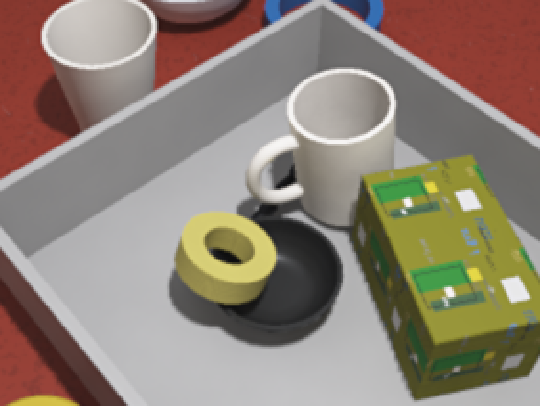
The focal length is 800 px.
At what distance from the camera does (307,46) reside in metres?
0.62

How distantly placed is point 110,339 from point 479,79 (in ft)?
1.19

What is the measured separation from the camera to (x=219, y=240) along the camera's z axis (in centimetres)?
50.4

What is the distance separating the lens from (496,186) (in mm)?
556

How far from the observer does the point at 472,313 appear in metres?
0.44

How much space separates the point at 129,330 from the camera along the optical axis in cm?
50.4

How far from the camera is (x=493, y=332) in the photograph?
16.93 inches

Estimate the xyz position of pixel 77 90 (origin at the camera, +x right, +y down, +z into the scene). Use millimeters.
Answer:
(-133, -77, 548)

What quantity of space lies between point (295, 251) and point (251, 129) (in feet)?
0.41

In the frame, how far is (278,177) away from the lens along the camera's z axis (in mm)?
586

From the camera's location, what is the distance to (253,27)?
697 millimetres

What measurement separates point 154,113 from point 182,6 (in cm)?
14.8

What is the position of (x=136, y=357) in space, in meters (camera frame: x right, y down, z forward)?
(-0.083, 0.096, 0.493)
